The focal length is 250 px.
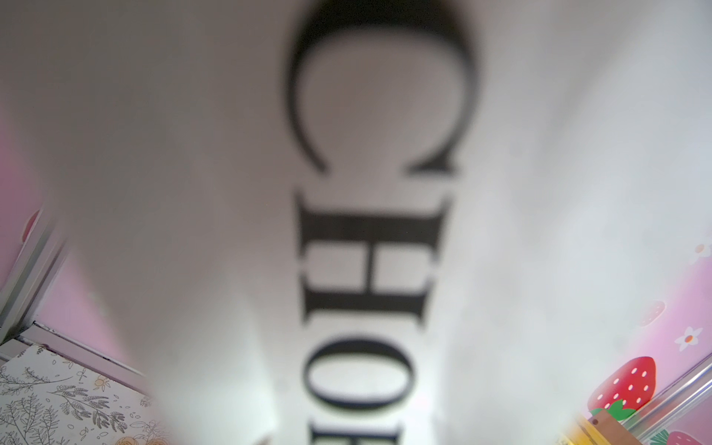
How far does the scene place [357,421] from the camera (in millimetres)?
68

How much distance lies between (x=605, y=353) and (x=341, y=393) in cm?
6.7

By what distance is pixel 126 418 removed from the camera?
1.243 feet

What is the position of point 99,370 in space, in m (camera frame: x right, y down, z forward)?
(-0.400, 0.207, 0.403)

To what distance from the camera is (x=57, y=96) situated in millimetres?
35

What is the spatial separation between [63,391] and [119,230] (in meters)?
0.526

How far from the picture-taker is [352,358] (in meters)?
0.045

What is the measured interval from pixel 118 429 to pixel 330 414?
49.8 cm

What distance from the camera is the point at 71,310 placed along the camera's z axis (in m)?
0.406

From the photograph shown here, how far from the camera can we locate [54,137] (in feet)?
0.121

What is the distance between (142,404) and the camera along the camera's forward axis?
1.327 ft

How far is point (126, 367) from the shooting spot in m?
0.434

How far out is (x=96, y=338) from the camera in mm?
424

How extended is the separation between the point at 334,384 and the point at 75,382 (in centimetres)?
54.6

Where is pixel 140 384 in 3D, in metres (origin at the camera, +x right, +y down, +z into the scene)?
(-0.354, 0.243, 0.429)

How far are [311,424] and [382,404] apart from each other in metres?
0.017

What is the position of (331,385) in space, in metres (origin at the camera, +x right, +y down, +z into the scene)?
(-0.003, 0.026, 0.046)
